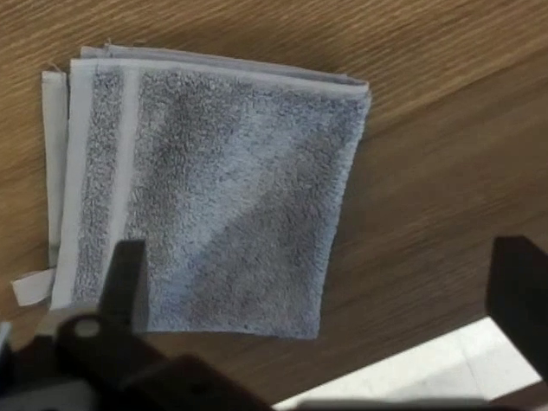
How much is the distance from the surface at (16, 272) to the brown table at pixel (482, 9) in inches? Going straight from the surface at (16, 272) to the brown table at pixel (482, 9) covers 12.8 inches.
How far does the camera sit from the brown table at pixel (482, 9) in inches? The photo places the brown table at pixel (482, 9) at a depth of 14.7 inches.
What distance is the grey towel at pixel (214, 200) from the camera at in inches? Looking through the camera, the grey towel at pixel (214, 200) is about 15.3 inches away.
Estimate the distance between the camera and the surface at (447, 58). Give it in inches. Relative to the camera, the surface at (447, 58) sits at a depth of 15.0 inches.
